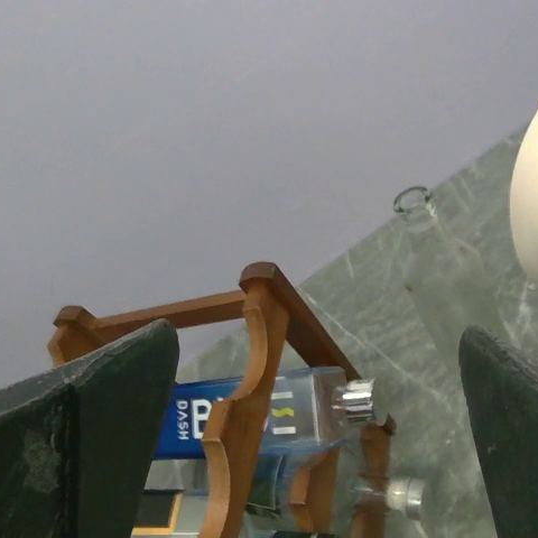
Q1. Fingertips to the blue-labelled bottle at pixel column 323, row 404: how far? Tell me briefly.
A1. The blue-labelled bottle at pixel column 323, row 404 sits 21.6 cm from the gripper's fingertips.

